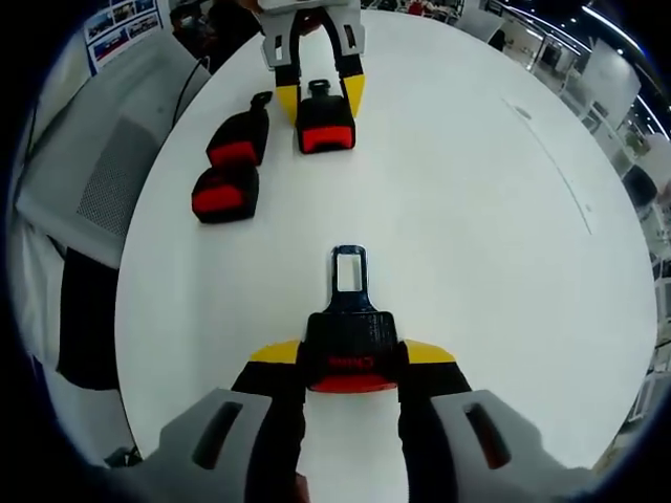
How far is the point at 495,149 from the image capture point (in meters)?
0.212

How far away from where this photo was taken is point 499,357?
120 mm

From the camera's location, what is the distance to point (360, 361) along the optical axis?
0.104 meters

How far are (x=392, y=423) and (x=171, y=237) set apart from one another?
230mm

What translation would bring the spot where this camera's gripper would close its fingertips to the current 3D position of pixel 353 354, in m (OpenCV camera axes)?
(0.002, -0.009, -0.020)

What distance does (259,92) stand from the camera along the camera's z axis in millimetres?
257

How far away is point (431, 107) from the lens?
24.0 cm

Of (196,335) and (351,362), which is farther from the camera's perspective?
(196,335)

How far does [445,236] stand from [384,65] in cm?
36.2

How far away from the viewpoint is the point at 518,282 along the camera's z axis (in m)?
0.143

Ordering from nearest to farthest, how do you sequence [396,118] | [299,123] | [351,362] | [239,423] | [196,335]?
1. [239,423]
2. [351,362]
3. [196,335]
4. [299,123]
5. [396,118]

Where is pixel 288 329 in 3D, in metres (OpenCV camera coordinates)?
(-0.033, 0.050, 0.133)

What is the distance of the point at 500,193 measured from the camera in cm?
18.1

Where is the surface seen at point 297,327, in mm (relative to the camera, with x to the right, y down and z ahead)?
(-28, 48, 133)

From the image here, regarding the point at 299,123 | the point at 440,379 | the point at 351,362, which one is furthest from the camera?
the point at 299,123

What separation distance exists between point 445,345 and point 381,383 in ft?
0.183

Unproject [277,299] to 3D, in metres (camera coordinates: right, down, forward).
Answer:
(-0.042, 0.031, 0.141)

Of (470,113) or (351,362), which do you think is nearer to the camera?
(351,362)

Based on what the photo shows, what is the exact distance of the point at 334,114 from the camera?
0.170 metres

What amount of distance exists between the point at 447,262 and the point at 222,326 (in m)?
0.167

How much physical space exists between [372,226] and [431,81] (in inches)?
13.20

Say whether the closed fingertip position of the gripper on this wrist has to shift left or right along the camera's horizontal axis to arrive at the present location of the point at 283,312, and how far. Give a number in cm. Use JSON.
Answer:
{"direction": "left", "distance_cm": 4.1}

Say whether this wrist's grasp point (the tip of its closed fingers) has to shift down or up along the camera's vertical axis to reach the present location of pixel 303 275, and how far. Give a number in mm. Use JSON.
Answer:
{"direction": "up", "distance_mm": 46}

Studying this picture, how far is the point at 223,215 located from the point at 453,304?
0.591ft

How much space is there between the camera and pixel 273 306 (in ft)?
0.455

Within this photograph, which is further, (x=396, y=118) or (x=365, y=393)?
(x=396, y=118)

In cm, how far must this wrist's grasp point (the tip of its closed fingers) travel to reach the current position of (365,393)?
2.9
